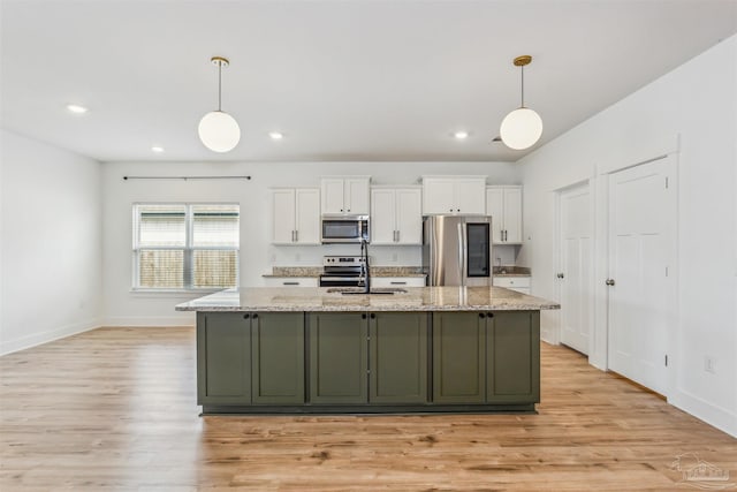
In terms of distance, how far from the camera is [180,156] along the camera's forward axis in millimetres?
5562

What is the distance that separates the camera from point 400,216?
5.60 m

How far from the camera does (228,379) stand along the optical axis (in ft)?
9.02

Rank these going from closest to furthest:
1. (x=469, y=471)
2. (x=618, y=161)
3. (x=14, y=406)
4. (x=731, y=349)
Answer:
(x=469, y=471) → (x=731, y=349) → (x=14, y=406) → (x=618, y=161)

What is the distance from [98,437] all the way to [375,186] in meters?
4.25

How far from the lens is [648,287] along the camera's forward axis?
3.20m

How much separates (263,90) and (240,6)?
116 cm

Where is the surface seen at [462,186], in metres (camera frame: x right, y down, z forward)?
(1.39, -0.88, 5.54)

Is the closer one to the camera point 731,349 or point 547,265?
point 731,349

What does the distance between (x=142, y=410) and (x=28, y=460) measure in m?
0.72

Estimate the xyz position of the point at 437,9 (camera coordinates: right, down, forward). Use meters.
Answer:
(0.39, -1.36, 2.16)

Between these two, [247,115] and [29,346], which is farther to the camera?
[29,346]

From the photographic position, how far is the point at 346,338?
2768 mm

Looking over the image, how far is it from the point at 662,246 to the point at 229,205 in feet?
18.1

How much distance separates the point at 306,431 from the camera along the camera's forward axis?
2.54 metres

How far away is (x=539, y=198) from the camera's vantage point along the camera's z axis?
514 centimetres

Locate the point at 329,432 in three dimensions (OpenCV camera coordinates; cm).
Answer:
(-26, 125, 252)

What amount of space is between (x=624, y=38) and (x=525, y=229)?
3368mm

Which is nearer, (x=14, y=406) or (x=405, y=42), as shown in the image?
(x=405, y=42)

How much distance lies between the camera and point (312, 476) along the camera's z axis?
2.05 meters

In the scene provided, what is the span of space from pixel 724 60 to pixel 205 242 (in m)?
6.24

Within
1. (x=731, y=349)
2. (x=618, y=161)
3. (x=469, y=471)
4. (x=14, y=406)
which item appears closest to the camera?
(x=469, y=471)

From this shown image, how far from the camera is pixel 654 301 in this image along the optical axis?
313cm
